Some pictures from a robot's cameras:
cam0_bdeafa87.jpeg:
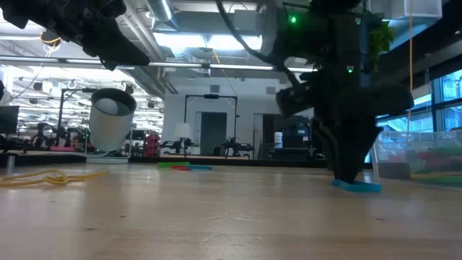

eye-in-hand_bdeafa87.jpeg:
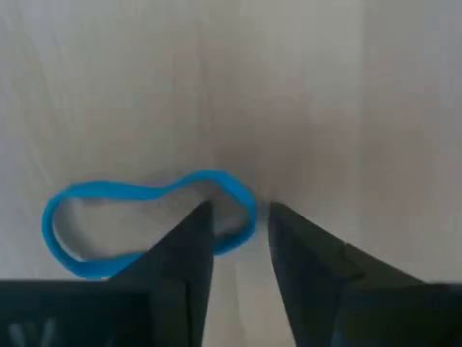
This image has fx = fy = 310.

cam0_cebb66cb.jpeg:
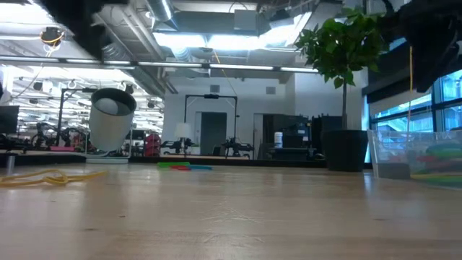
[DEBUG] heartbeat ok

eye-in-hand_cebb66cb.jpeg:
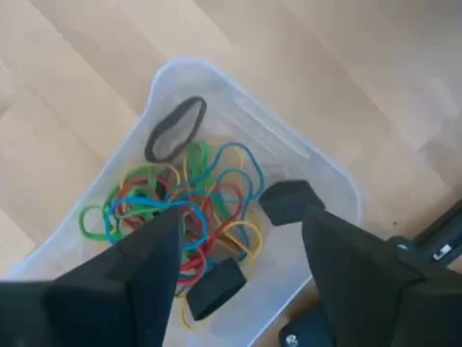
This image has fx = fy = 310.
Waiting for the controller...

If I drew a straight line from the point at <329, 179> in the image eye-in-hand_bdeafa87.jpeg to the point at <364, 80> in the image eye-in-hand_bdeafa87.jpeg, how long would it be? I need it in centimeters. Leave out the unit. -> 3.2
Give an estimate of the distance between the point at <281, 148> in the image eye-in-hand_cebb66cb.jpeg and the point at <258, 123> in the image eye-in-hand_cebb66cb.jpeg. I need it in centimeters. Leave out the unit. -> 2.7
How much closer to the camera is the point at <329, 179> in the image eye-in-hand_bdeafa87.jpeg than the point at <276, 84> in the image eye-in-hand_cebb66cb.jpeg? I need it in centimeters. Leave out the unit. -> 13.6
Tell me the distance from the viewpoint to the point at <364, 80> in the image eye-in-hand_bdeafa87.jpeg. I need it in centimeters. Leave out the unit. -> 9.3
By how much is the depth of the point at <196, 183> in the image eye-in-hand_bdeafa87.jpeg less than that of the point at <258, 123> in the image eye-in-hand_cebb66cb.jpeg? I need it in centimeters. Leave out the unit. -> 14.3
